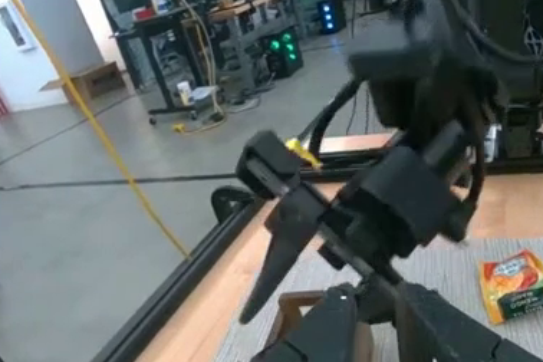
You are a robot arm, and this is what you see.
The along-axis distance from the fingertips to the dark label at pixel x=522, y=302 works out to twenty-six centimetres.
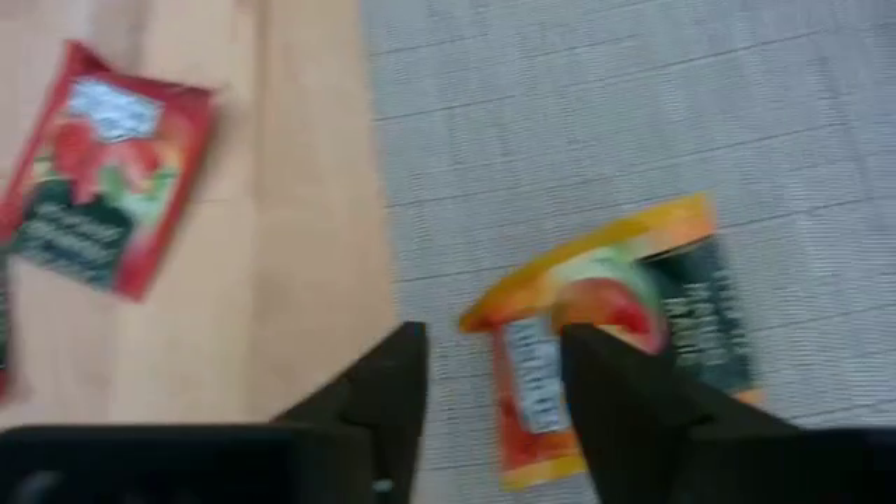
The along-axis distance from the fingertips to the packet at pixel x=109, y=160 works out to six centimetres.
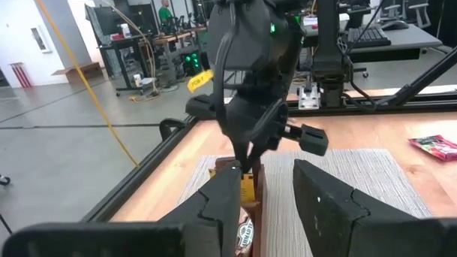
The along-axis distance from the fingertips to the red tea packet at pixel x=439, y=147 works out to twenty-eight centimetres.
